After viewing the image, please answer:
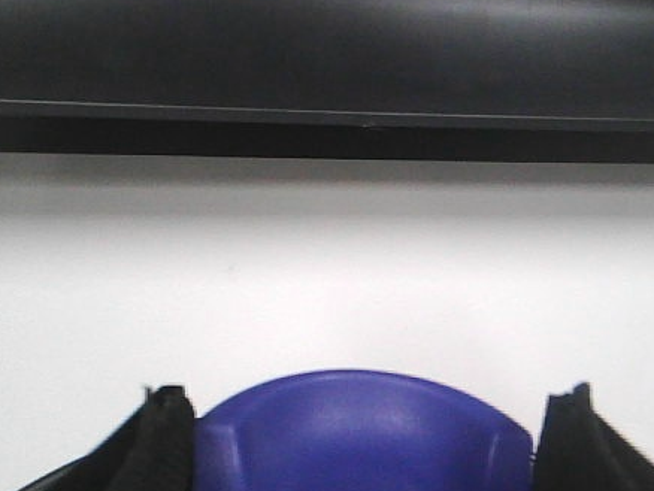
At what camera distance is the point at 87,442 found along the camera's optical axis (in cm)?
43.3

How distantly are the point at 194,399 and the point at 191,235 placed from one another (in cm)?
9.9

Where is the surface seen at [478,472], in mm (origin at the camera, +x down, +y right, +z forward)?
(37, 25, 119)

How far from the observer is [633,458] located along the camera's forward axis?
0.303ft

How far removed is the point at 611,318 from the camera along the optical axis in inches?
17.81

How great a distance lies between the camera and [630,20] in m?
0.367

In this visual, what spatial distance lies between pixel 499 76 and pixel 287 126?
108 millimetres

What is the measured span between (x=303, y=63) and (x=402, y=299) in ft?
0.523

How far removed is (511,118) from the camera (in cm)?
33.8

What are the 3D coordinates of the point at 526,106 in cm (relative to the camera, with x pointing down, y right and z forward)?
(-6.7, 9.6, 35.0)

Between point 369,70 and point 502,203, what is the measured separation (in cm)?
13.0

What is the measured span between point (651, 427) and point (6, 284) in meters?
0.402

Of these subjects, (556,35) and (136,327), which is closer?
(556,35)

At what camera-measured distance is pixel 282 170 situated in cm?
40.1

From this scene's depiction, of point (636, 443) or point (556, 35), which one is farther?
point (636, 443)

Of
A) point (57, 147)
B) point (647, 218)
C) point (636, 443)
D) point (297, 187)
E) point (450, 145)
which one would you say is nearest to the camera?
point (57, 147)

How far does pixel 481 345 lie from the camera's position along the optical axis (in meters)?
0.447

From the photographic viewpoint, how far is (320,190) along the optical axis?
0.407 metres

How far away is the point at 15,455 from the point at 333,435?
0.362 metres

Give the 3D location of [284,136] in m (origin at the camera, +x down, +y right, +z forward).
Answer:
(-0.048, -0.019, 0.326)

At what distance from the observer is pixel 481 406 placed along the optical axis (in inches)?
4.97

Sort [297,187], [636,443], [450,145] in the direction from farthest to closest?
1. [636,443]
2. [297,187]
3. [450,145]
